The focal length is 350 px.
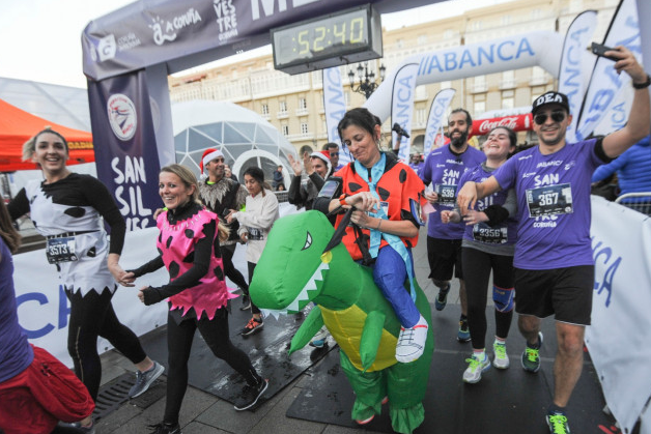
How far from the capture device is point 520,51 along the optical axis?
7.96m

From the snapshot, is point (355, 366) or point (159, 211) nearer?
point (355, 366)

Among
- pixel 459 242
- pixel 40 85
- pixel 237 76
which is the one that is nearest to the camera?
pixel 459 242

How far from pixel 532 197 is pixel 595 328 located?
1455 mm

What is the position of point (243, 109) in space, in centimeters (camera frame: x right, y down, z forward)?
(-471, -625, 2113)

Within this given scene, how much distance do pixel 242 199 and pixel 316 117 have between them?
37.1 meters

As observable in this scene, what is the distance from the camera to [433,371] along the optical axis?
2.87m

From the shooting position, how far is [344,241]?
7.00 ft

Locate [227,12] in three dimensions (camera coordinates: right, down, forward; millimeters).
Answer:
(-1007, -2130, 3853)

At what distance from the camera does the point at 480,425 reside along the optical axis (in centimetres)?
218

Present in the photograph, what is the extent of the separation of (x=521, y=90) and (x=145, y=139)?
1520 inches

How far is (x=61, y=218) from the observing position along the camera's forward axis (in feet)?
8.92

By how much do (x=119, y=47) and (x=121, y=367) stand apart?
3.77 metres

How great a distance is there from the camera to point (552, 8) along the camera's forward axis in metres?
33.2

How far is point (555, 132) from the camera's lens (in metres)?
2.12

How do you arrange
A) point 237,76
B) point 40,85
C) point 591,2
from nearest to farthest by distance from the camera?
point 40,85
point 591,2
point 237,76

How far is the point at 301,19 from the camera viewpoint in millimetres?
3590

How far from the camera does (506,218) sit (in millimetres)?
2490

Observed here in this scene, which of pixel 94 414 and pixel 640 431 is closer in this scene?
pixel 640 431

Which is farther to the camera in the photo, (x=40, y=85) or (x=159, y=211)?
(x=40, y=85)

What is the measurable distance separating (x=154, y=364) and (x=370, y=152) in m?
2.79

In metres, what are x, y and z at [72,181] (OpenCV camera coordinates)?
(-1.84, -0.25, 2.73)

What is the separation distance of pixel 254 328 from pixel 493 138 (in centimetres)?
322
